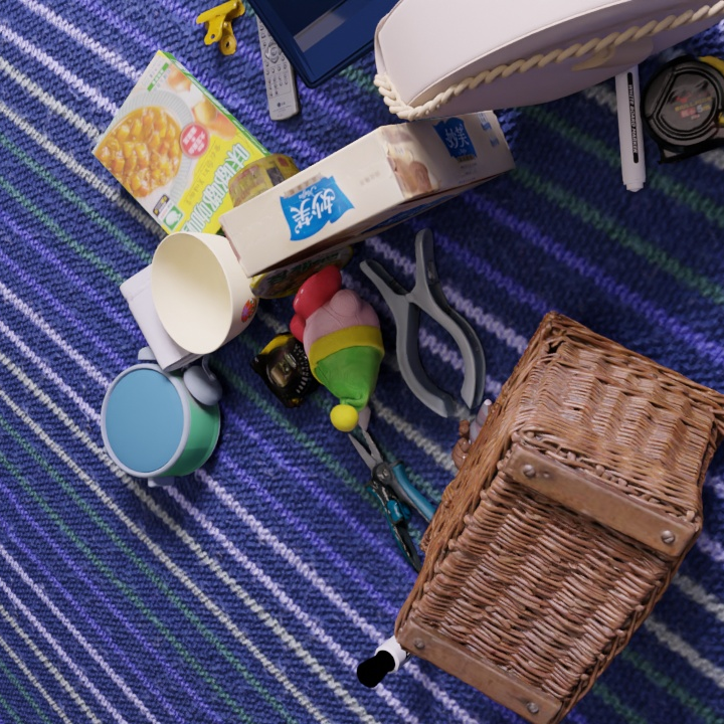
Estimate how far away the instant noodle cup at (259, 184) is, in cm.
85.2
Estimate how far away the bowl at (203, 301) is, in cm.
89.9
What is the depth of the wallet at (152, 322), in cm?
96.4
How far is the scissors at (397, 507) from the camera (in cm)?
86.5
